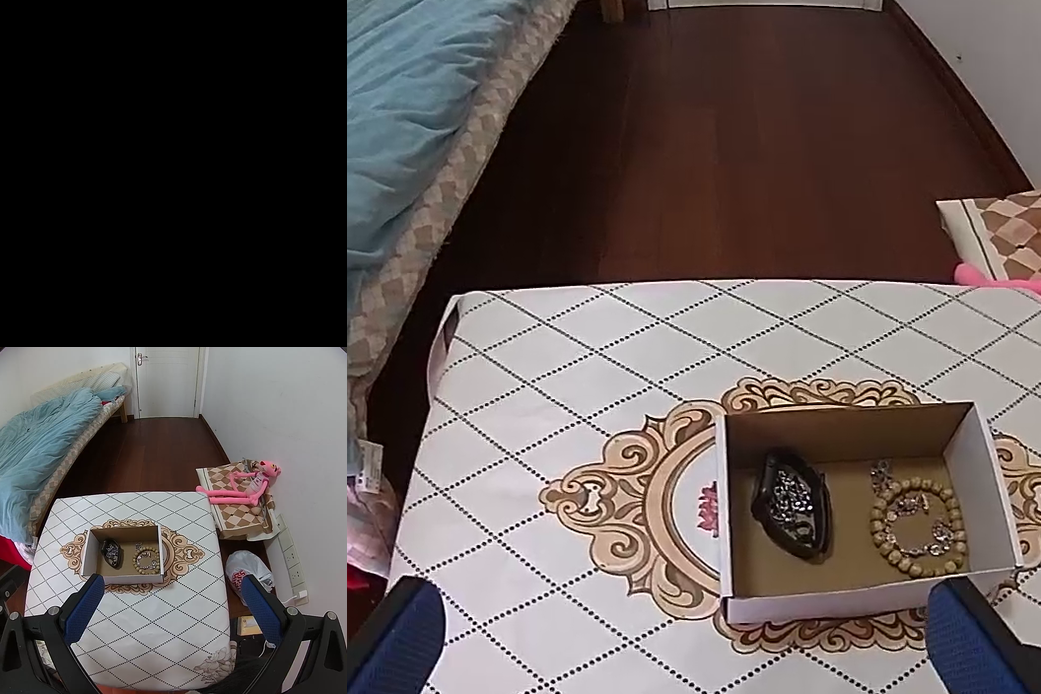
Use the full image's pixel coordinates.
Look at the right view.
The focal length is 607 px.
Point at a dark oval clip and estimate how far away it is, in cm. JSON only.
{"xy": [792, 507], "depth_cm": 40.6}
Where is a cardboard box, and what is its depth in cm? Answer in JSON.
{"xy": [858, 605], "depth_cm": 34.6}
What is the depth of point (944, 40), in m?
1.529
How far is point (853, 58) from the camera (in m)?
1.723
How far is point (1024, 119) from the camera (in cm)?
115.8
